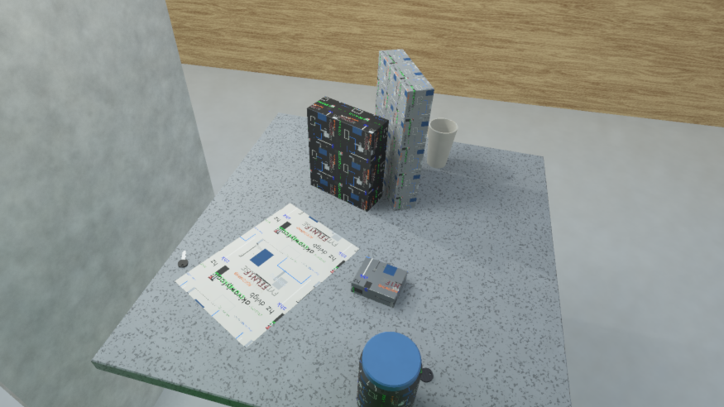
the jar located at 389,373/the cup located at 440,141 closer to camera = The jar
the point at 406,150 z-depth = 881 mm
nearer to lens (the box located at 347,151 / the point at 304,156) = The box located at 347,151
